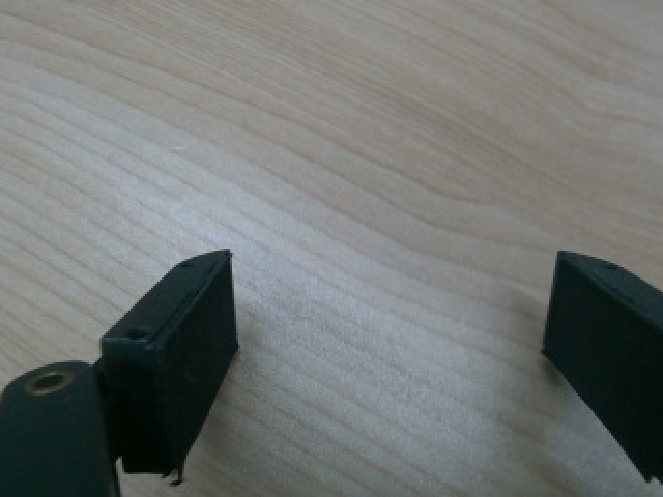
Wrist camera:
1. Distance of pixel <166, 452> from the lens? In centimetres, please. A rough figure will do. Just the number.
7
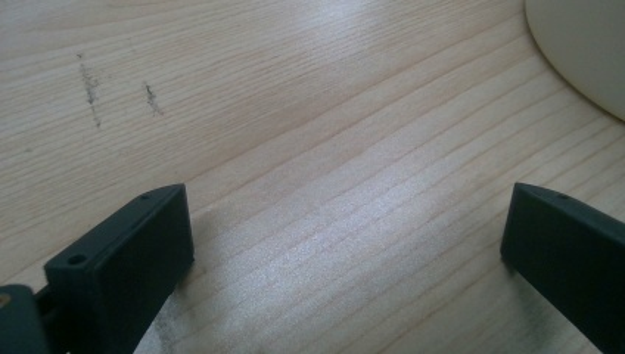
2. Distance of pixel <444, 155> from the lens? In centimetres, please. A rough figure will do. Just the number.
15
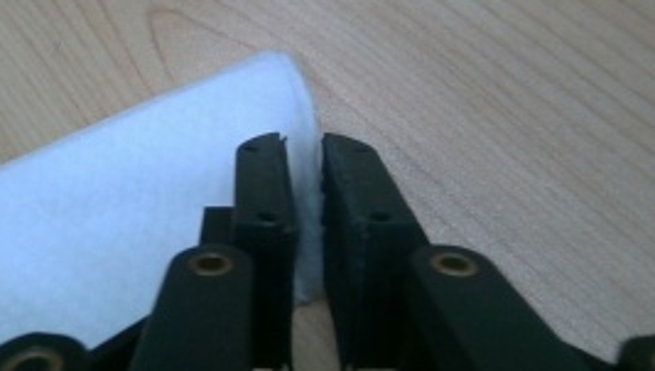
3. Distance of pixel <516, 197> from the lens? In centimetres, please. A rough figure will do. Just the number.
12
